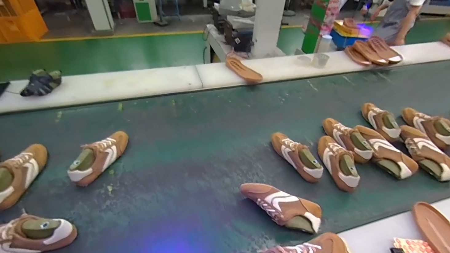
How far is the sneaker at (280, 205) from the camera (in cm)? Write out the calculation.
Opposite edges: (240, 191), (321, 222)
Real size across the view: about 26.1 cm
Size in pixels = sqrt((321 - 240)^2 + (222 - 191)^2) = 87 px
Focal length: about 210 px
Depth = focal length * real size / size in pixels = 210 * 26.1 / 87 = 63.0 cm
